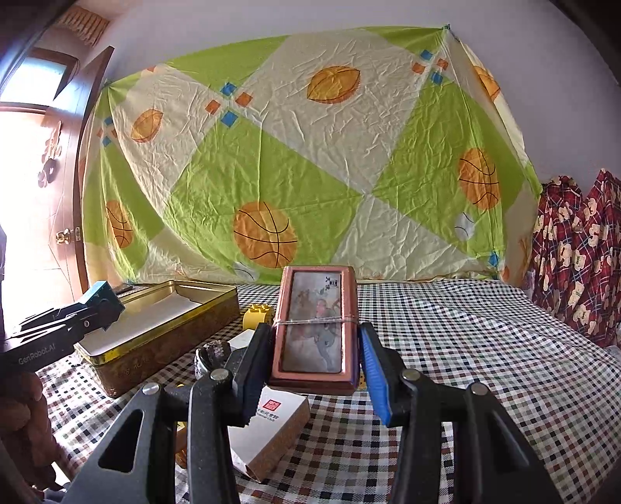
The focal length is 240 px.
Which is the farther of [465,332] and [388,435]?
[465,332]

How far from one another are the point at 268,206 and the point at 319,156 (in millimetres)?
165

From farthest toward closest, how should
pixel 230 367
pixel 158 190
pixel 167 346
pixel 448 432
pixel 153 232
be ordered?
pixel 153 232
pixel 158 190
pixel 167 346
pixel 448 432
pixel 230 367

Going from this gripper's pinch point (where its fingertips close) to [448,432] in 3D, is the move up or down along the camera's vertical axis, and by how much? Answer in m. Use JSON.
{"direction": "down", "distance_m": 0.094}

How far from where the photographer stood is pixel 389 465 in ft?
0.38

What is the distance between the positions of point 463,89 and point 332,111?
393 mm

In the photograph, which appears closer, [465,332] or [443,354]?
[443,354]

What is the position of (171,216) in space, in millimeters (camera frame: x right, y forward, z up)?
(-388, 561, 137)

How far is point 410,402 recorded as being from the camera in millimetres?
64

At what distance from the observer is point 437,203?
491 mm

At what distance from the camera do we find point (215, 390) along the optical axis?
67 millimetres

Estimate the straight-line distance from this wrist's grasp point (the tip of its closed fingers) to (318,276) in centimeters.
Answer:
3.2

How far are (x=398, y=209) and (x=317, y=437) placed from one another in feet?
1.58

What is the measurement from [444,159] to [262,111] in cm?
45.7

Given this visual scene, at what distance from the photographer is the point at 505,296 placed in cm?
38.3

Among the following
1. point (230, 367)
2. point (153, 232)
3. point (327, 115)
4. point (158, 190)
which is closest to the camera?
point (230, 367)

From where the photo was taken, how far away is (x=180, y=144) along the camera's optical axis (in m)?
0.51

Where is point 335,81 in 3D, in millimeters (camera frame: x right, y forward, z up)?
(55, 458, 461)

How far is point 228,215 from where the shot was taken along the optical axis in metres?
0.54

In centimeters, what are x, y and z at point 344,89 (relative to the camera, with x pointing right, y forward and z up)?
(7.7, 46.1, 43.4)

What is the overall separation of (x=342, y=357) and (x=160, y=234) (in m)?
0.68

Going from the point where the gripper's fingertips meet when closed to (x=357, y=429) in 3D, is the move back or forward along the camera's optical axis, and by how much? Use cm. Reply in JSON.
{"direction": "forward", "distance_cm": 2.7}

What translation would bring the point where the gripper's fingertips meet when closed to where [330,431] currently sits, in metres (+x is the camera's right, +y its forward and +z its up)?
(0.012, 0.028, -0.094)

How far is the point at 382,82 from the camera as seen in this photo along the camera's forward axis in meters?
0.45

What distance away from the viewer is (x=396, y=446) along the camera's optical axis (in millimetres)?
132

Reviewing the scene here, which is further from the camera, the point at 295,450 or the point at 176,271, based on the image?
the point at 176,271

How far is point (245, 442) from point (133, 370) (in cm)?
17.1
